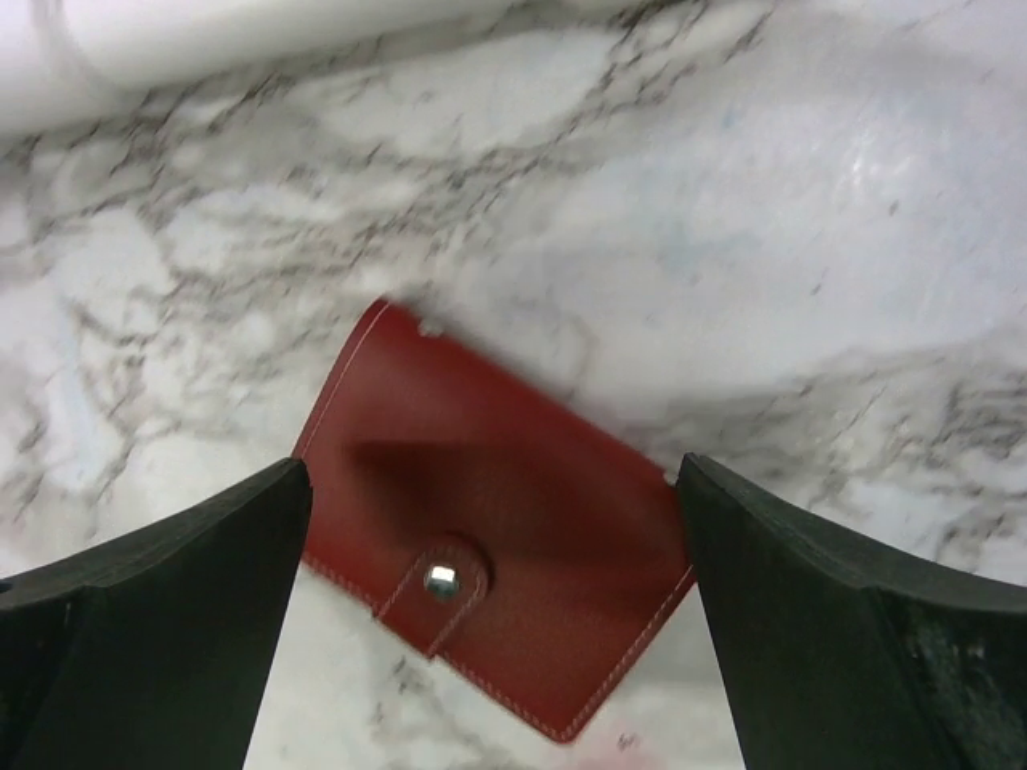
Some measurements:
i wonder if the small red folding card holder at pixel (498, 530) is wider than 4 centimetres Yes
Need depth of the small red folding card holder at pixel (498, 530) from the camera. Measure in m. 0.156 metres
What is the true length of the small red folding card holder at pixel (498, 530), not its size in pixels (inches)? 4.0 inches
